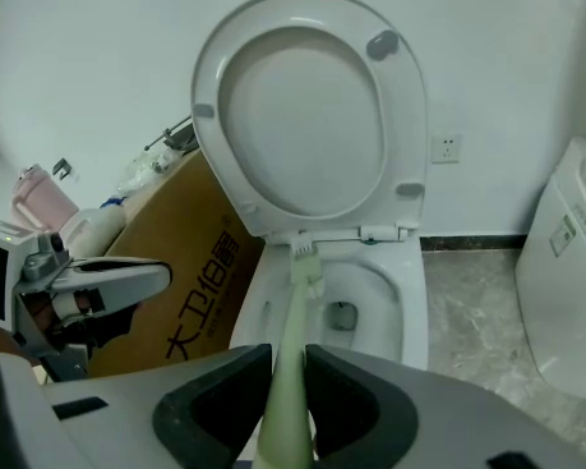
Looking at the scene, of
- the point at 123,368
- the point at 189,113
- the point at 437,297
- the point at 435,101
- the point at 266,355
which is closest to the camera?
the point at 266,355

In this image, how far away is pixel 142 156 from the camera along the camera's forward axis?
56.1cm

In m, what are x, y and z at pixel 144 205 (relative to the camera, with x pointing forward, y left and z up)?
(0.317, 0.284, 0.062)

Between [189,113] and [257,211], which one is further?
[189,113]

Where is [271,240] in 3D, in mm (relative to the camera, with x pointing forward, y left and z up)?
(459, 52, -15)

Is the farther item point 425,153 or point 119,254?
point 119,254

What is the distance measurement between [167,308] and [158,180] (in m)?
0.322

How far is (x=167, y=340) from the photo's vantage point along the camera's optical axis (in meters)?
0.327

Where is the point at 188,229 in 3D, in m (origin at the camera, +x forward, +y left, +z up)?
(0.410, 0.240, 0.015)

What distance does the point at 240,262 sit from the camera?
55.8 centimetres

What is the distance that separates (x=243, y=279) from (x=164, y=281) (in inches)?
16.25

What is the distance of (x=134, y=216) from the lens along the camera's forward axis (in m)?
0.297

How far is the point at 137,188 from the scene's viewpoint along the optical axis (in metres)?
0.528

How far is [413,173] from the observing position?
0.260 meters

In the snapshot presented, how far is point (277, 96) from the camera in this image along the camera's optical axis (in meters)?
0.258

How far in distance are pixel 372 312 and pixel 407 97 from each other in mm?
433

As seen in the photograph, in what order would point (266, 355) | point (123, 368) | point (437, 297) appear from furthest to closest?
point (437, 297), point (123, 368), point (266, 355)

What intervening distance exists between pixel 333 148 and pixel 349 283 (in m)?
0.323

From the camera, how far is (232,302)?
0.512 metres

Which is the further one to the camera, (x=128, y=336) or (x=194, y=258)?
(x=194, y=258)

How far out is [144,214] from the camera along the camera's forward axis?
314 mm

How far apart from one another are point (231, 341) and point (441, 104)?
2.377 ft

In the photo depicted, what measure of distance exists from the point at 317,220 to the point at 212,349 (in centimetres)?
41.4
